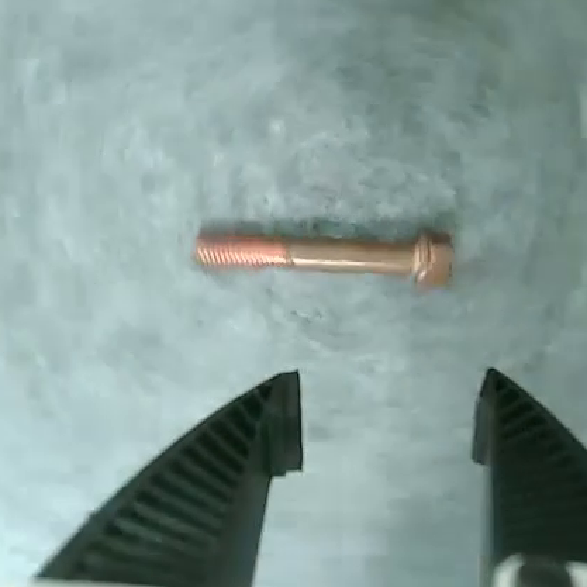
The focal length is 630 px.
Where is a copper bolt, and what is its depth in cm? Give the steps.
Position in the image: (421, 259)
Edge pixels: (196, 260), (452, 260)
Size in the image = 452 - 196 = 256 px
Real size: about 7.8 cm
Distance from the camera = focal length * real size / size in the image = 630 * 7.8 / 256 = 19.2 cm
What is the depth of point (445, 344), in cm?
20.7
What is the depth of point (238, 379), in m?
0.211
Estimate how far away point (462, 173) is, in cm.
18.4
